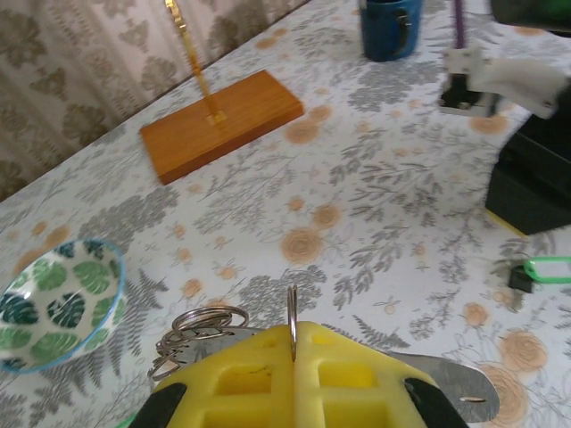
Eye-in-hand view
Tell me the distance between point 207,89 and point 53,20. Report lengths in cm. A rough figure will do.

22 cm

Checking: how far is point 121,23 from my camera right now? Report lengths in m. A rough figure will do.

0.50 m

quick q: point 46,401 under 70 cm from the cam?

yes

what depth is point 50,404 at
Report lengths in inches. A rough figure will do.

12 in

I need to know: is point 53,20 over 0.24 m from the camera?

yes

